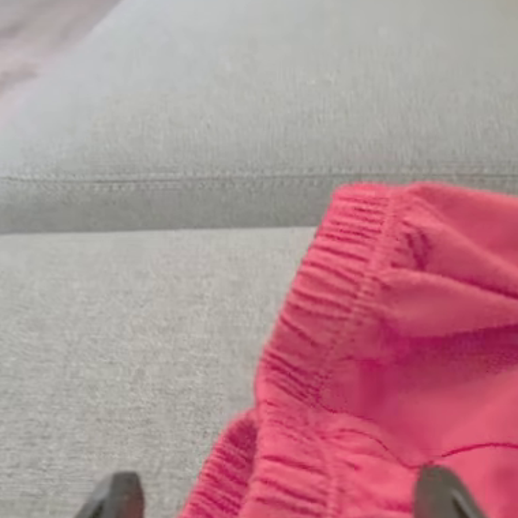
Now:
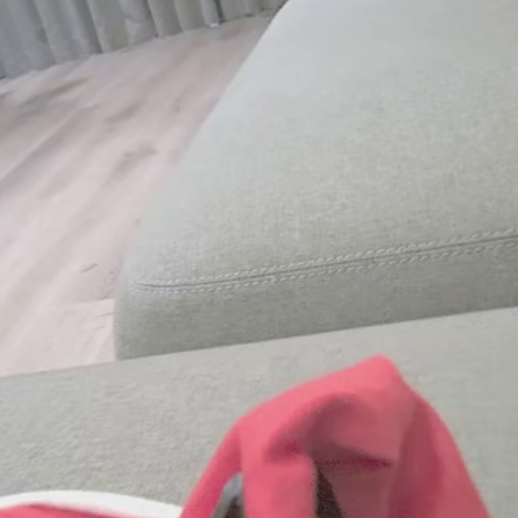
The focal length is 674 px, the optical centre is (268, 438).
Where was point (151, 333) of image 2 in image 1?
[5, 227]
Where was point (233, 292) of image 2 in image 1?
[92, 194]
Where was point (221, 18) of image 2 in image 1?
out of view
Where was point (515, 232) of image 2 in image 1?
[361, 172]
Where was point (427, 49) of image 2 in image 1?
[308, 1]
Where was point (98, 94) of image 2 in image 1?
out of view
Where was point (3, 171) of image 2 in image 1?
out of view
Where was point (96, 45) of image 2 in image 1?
out of view
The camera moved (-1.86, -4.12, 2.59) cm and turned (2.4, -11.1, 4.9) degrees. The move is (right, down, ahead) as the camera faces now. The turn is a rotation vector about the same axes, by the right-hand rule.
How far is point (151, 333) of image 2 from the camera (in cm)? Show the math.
In image 1: (5, 227)
Lens distortion: small
With the camera's turn undone = (5, 227) rotated by (-2.4, 11.1, -4.9) degrees = (134, 285)
Shift in y = 285 - 333 = -48 px
Pixels from centre = 285 - 438 = -153 px
Depth = (focal length · move down - pixels from centre · move ahead) / shift = (674 · (-4.12) - (-153) · 2.59) / (-48) = (-2776.88 - (-396.27)) / (-48) = -2380.61 / (-48) = 49.6 cm
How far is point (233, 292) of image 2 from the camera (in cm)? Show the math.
In image 1: (92, 194)
Lens distortion: small
With the camera's turn undone = (92, 194) rotated by (-2.4, 11.1, -4.9) degrees = (210, 243)
Shift in y = 243 - 292 = -49 px
Pixels from centre = 243 - 438 = -195 px
Depth = (focal length · move down - pixels from centre · move ahead) / shift = (674 · (-4.12) - (-195) · 2.59) / (-49) = (-2776.88 - (-505.05)) / (-49) = -2271.83 / (-49) = 46.4 cm
